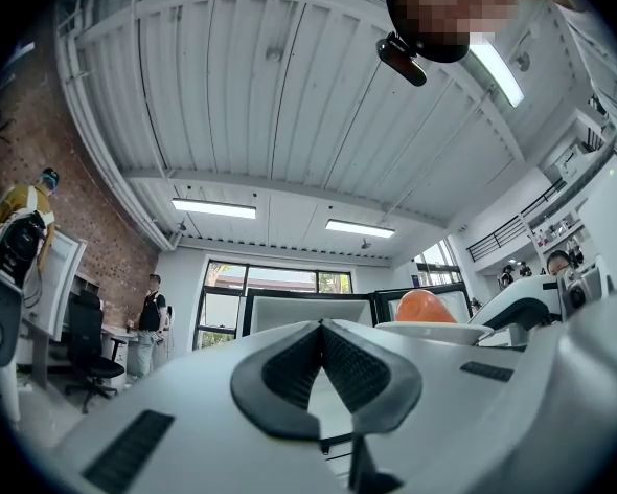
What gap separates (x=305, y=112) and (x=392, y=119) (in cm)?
90.6

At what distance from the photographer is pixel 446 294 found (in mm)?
458

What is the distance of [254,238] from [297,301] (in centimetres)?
302.3

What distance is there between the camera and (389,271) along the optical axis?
14.095 ft

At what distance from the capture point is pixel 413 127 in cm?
127.3

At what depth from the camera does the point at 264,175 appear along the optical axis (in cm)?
192.0

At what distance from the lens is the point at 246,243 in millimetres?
3448

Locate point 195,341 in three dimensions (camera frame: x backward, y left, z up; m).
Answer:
(-2.646, 2.392, -1.972)

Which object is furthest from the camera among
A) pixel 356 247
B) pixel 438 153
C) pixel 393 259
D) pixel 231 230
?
pixel 393 259

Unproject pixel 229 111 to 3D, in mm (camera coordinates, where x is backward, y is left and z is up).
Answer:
(-1196, 802, 1337)

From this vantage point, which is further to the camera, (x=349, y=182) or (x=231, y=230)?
(x=231, y=230)

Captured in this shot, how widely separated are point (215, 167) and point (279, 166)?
0.839 metres

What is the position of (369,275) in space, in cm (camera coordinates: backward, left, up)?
(-408.0, -166.3, -79.1)

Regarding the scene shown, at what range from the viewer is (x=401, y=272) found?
4.380 metres

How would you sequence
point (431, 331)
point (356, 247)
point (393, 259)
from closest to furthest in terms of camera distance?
1. point (431, 331)
2. point (356, 247)
3. point (393, 259)

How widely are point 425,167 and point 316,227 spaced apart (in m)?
2.035

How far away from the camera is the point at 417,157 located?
1.585 meters

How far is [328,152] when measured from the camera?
1.647 metres

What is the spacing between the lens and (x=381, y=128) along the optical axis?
1349 millimetres

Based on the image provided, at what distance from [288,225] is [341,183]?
50.31 inches

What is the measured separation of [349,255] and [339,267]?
408 mm

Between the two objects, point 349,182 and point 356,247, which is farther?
point 356,247
